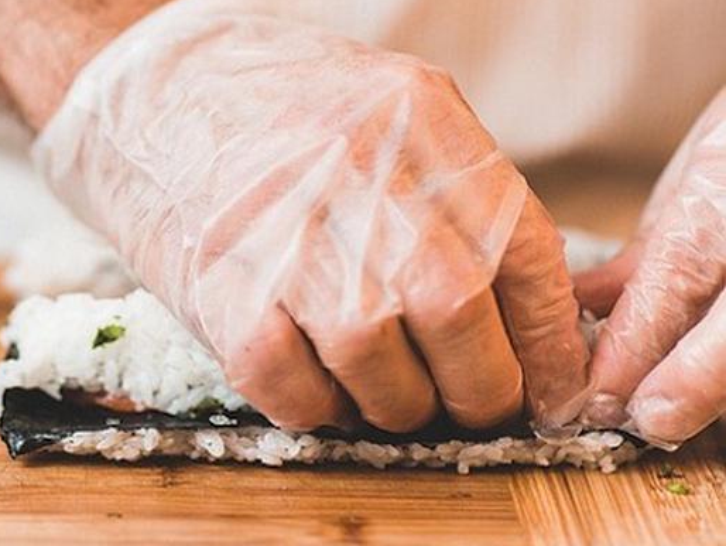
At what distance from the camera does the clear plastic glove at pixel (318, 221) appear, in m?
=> 0.759
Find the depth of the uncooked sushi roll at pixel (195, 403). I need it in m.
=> 0.799
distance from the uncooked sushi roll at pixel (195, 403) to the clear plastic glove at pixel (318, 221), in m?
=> 0.076
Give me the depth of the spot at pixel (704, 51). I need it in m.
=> 1.003
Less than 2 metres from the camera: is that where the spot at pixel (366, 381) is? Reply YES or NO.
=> YES
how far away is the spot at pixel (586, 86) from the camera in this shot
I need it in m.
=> 0.999
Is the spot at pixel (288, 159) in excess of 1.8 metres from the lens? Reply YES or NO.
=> NO
